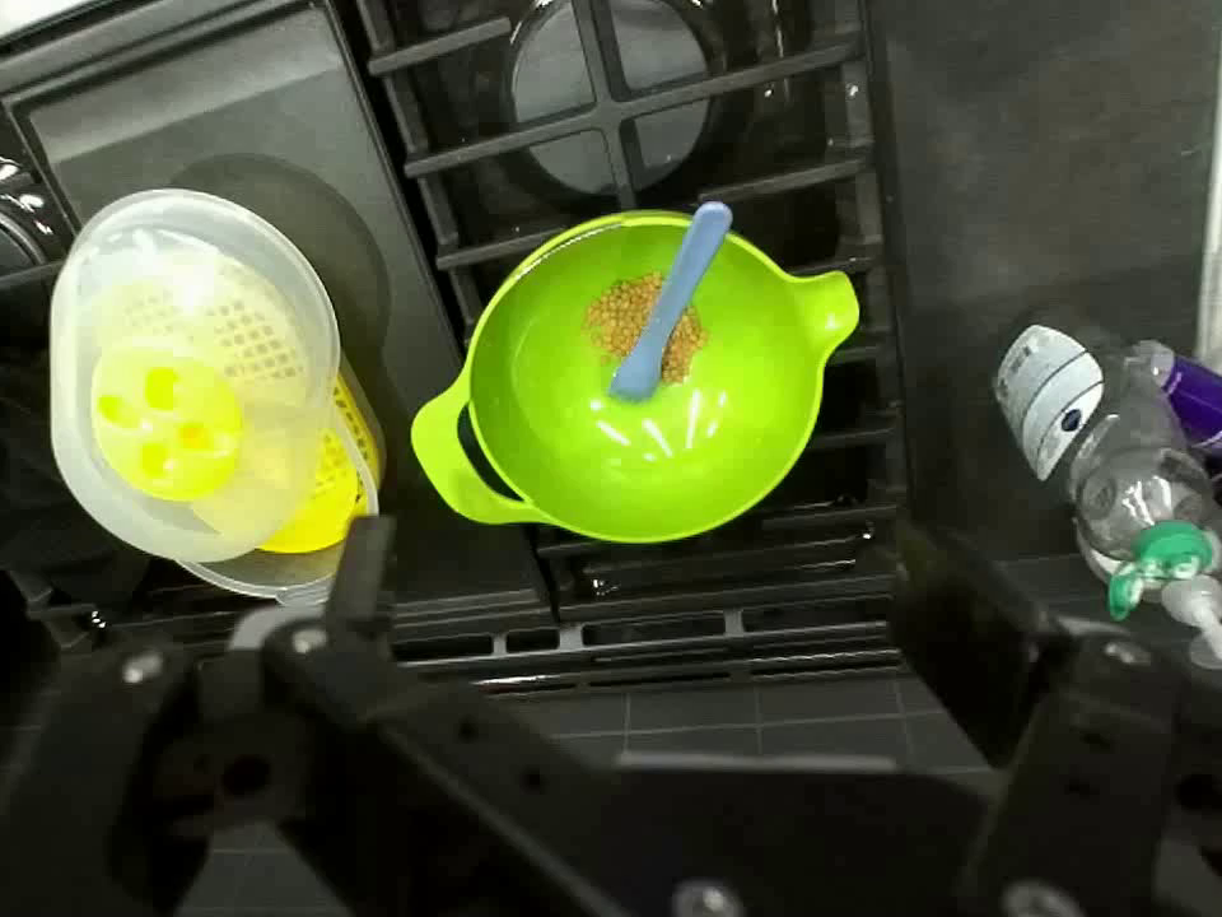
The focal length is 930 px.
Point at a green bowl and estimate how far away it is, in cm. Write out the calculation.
Location: (746, 406)
Edges: (557, 526), (728, 225)
Size in the image = √((728 − 557)² + (526 − 225)²) = 346 px
Physical size ≈ 18.6 cm
Distance = focal length × physical size ÷ size in the image = 930 × 18.6 ÷ 346 = 50.0 cm
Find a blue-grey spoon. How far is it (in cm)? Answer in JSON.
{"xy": [675, 305], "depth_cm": 49.0}
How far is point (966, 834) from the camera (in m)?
0.085
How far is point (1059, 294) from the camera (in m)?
0.605
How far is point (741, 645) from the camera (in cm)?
68.4
